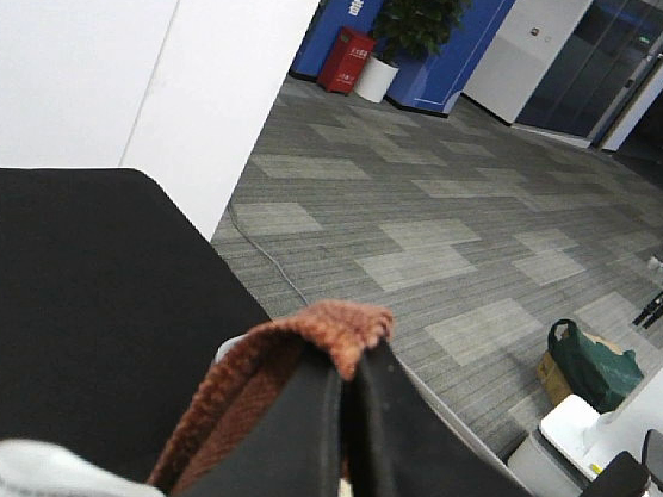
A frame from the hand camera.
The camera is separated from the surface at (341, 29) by 15 ft.
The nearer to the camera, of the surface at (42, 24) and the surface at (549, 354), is the surface at (42, 24).
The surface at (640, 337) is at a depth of 12 ft.
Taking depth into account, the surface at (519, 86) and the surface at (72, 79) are 21 ft apart.
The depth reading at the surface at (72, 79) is 3 ft.
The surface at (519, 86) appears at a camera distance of 21 ft.
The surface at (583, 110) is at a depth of 24 ft.
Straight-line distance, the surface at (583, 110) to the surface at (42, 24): 24 ft.
